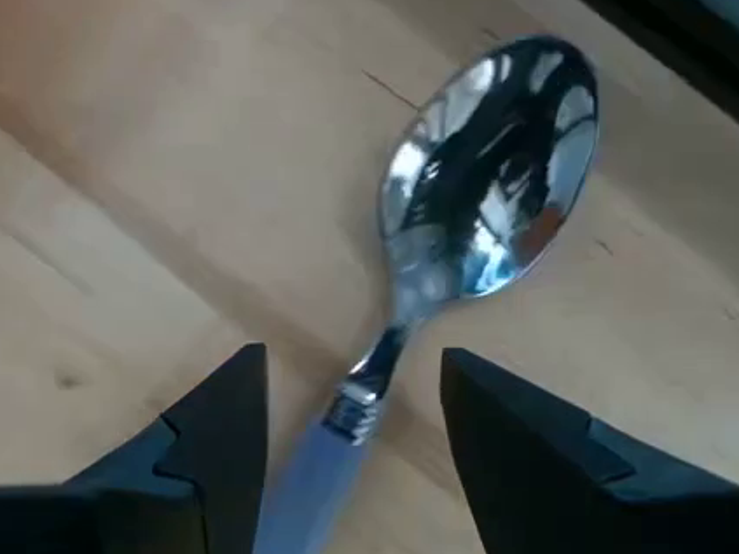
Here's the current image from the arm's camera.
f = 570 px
- Is a spoon visible? True or false?
- true
- If you measured straight from the spot at pixel column 25, row 180 to the spot at pixel column 519, row 359 with a ruler, what would you get? No need to be exact.
- 4 inches
- depth of the purple handle
No need to be exact.
- 5 inches
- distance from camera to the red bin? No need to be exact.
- I'd need a view that shows the red bin, and this one doesn't.
